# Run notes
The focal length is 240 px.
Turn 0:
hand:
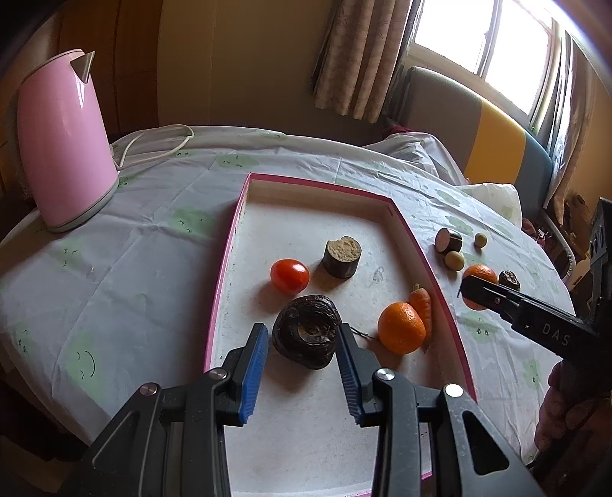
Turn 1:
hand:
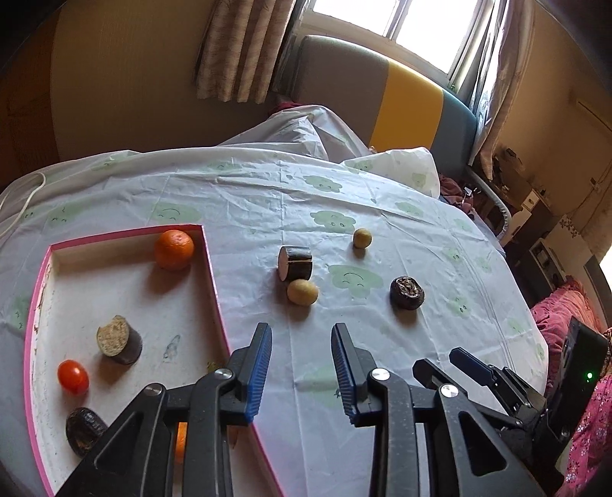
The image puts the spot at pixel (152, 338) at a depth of 15.9 cm.
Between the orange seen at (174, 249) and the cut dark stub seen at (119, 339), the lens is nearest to the cut dark stub.
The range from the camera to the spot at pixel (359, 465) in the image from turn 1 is 13.6 cm.
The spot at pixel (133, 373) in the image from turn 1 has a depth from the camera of 13.5 cm.
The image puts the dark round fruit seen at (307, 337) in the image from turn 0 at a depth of 14.4 cm.
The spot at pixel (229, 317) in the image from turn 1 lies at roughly 19.8 cm from the camera.
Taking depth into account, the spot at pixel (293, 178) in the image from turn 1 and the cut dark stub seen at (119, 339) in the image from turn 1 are 32.8 cm apart.
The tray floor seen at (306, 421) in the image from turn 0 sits 12.8 cm from the camera.
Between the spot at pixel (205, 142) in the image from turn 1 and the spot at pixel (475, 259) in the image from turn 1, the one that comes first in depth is the spot at pixel (475, 259) in the image from turn 1.
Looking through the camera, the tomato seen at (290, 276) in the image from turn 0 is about 17.6 cm away.
